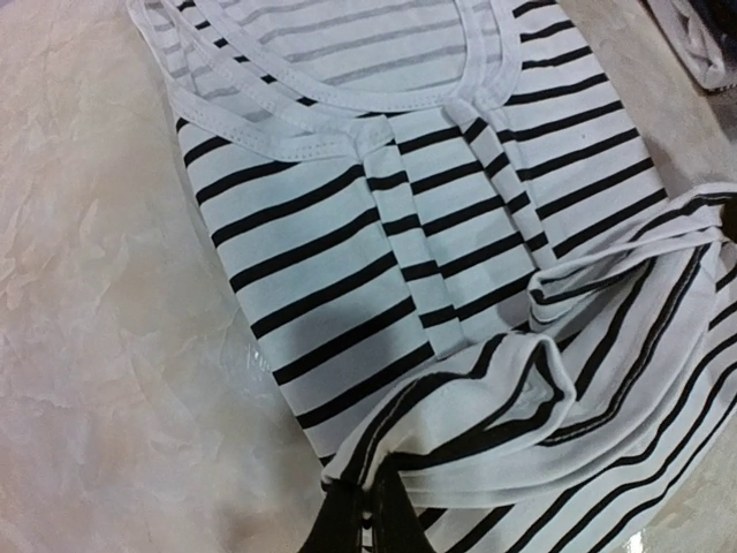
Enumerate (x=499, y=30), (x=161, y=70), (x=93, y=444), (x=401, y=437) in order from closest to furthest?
(x=401, y=437) < (x=93, y=444) < (x=161, y=70) < (x=499, y=30)

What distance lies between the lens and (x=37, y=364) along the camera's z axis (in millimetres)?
131

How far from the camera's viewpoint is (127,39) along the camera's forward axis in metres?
0.158

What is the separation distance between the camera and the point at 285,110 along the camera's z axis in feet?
0.528

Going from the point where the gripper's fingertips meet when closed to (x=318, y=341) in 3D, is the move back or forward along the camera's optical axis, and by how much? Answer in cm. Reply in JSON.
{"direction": "forward", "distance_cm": 5.0}

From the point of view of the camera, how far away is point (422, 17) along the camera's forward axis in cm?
17.8

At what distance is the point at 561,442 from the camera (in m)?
0.102

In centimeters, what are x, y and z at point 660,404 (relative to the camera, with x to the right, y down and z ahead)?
(10.6, 4.8, 10.8)

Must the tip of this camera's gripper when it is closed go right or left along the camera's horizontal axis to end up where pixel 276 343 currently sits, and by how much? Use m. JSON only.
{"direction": "left", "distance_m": 0.033}

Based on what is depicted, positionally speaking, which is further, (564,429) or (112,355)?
(112,355)

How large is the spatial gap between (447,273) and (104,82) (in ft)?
0.632

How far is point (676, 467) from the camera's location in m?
0.129

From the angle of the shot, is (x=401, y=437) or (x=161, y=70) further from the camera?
(x=161, y=70)

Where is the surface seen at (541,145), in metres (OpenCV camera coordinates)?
(0.087, -0.061, 0.173)

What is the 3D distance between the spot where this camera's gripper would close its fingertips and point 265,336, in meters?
0.067

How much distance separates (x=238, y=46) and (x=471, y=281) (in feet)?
0.510

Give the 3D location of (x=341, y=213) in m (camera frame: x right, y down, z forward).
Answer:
(-0.009, -0.022, 0.151)

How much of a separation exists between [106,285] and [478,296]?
157mm

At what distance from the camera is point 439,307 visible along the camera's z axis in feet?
0.494

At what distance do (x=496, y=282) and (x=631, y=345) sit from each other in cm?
6.3

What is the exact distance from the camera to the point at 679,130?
0.193 metres

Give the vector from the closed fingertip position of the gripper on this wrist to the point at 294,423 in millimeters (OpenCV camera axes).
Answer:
(-28, 7, 50)

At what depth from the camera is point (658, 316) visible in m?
0.110

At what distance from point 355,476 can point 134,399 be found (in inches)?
4.27

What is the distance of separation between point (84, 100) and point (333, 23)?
0.133 m

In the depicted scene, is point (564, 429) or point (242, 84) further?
point (242, 84)

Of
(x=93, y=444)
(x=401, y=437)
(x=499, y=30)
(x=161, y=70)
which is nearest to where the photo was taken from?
(x=401, y=437)
